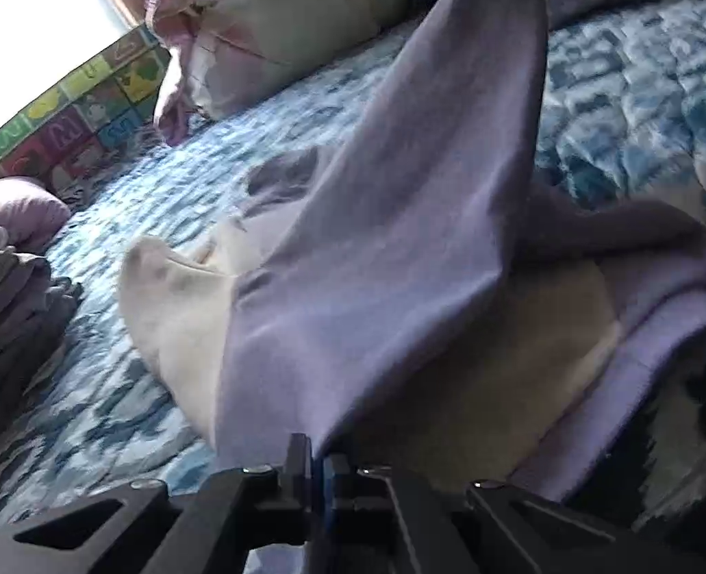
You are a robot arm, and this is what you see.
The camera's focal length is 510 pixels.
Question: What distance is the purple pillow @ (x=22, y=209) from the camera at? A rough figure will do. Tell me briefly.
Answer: Around 1.11 m.

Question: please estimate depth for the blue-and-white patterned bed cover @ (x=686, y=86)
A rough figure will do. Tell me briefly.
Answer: It's roughly 0.27 m from the lens.

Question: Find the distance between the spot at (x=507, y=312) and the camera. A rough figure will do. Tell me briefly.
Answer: It's about 0.19 m away.

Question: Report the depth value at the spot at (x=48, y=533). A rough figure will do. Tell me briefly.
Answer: I'd say 0.07 m.

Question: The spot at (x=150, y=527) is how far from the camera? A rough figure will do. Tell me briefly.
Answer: Close to 0.08 m.

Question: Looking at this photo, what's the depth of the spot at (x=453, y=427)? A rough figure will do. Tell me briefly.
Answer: Its depth is about 0.17 m.

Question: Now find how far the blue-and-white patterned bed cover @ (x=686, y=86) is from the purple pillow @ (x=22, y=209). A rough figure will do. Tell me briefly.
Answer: Best guess: 1.36 m.

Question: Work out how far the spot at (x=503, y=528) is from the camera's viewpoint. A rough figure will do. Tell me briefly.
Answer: I'd say 0.08 m.

